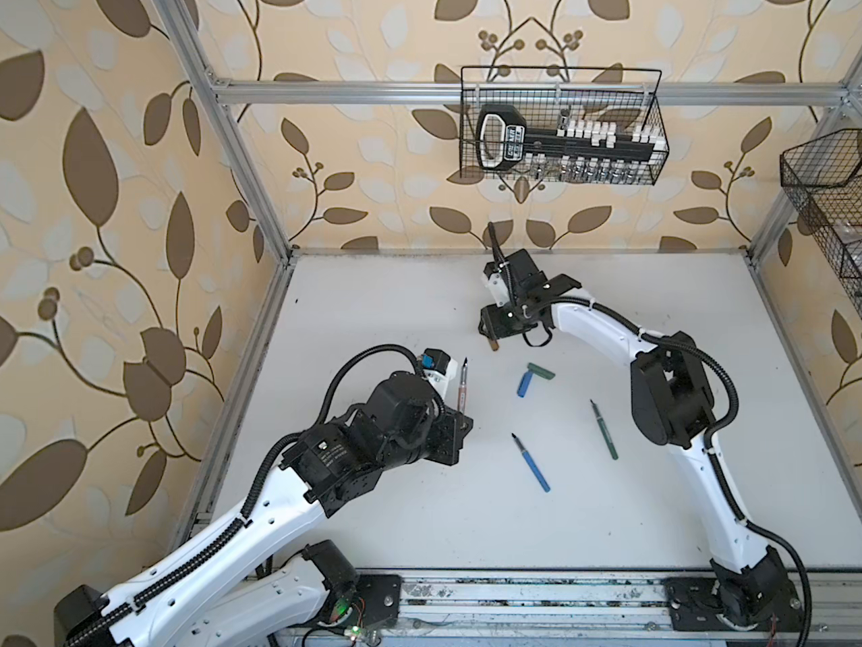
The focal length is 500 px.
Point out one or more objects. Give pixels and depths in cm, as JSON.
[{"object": "aluminium frame back bar", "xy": [222, 92], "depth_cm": 93.0}, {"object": "aluminium base rail", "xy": [698, 608], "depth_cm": 74.2}, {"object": "green pen", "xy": [615, 455], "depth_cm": 89.9}, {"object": "black tool in basket", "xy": [504, 138], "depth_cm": 84.6}, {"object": "blue pen", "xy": [532, 463], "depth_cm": 88.9}]
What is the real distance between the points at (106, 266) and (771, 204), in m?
1.294
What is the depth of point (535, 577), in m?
0.779
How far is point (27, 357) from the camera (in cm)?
58.2
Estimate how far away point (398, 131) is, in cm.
100.9
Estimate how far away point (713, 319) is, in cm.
110.4
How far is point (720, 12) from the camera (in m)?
0.837
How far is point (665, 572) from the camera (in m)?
0.783
